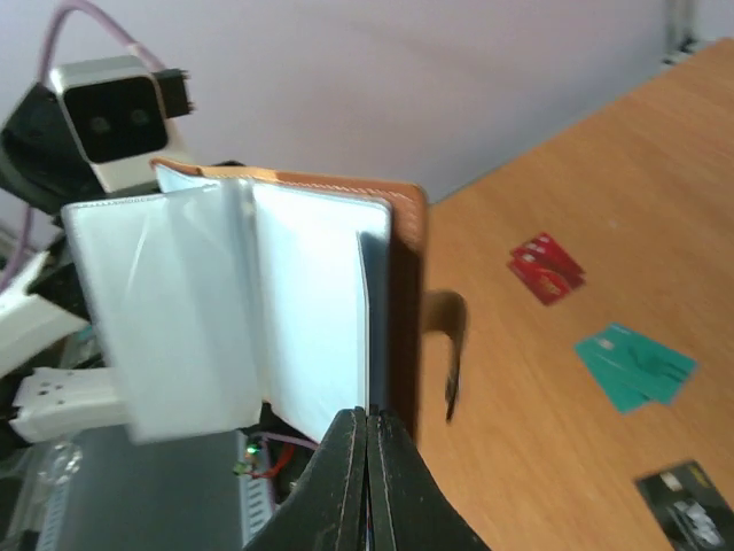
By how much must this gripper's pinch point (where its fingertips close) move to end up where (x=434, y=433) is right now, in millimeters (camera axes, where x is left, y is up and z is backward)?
(-77, -145, -405)

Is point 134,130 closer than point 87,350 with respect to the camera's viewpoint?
Yes

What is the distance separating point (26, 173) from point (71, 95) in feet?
0.371

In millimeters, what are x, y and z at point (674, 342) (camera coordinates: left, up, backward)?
(-305, -69, -438)

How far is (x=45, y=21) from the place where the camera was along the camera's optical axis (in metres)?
0.500

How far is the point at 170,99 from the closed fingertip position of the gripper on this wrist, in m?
0.205

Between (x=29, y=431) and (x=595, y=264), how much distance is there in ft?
2.085

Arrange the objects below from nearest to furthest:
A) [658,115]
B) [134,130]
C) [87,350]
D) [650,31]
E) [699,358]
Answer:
[134,130], [699,358], [658,115], [650,31], [87,350]

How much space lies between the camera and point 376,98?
0.648 meters

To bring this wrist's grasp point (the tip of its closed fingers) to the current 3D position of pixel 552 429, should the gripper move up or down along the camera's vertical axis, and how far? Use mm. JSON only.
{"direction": "down", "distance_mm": 122}

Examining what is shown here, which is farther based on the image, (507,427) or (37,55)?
(37,55)

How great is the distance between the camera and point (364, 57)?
0.608 metres

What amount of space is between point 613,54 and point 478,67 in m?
0.222

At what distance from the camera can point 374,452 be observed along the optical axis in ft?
0.245

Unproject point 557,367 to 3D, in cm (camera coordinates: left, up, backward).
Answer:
(-20.7, -10.2, -47.7)

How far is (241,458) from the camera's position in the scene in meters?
0.599

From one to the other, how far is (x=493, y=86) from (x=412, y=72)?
5.26 inches

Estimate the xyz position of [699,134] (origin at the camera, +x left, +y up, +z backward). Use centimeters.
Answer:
(-42.4, 17.3, -56.4)

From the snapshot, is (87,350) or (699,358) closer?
(699,358)

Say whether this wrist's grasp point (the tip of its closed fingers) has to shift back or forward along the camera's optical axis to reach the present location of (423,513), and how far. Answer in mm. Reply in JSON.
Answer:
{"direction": "back", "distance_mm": 39}

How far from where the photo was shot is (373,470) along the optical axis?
0.070 metres

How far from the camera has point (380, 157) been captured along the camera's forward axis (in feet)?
2.335

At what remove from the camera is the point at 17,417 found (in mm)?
438

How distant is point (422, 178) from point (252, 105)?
0.295 m

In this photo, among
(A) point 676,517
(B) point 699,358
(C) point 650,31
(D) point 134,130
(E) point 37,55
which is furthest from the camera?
(C) point 650,31

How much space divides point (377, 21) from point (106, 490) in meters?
0.784

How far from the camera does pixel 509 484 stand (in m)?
0.433
